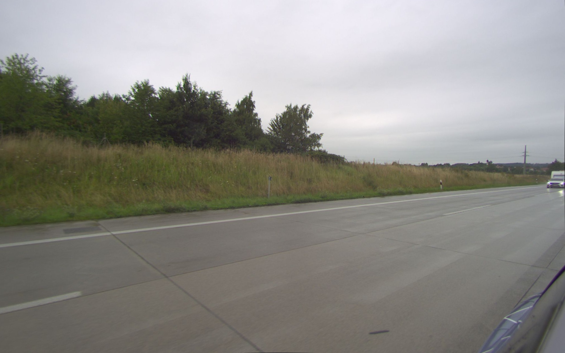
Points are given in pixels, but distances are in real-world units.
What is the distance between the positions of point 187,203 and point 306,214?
17.0 ft

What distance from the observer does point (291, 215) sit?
410 inches

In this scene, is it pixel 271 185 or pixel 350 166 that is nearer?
pixel 271 185

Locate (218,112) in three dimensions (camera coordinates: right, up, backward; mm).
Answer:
(-8764, 8526, -42604)

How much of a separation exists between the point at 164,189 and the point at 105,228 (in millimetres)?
7659

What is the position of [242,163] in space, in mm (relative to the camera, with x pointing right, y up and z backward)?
(-2636, 699, -21085)

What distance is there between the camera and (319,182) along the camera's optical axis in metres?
23.1

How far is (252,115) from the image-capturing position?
172ft

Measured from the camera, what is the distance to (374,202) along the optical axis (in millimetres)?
15040

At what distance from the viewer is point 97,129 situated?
97.6 feet

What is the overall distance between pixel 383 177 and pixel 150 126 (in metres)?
26.7

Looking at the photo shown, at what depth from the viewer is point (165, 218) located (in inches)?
373

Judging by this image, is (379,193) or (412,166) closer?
(379,193)

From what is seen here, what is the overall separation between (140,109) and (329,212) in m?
27.8

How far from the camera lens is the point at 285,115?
47356 mm

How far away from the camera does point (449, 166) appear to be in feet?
151

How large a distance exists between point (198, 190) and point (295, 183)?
749cm

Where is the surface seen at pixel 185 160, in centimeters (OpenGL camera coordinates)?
(-585, 76, -1831)

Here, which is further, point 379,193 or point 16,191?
point 379,193

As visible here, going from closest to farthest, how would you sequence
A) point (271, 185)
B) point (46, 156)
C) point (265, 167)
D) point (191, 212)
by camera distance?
point (191, 212) < point (46, 156) < point (271, 185) < point (265, 167)

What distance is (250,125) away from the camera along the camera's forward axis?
4584 centimetres

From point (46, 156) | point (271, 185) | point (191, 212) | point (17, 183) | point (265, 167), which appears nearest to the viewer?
point (191, 212)

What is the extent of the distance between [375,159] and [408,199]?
55.4 feet
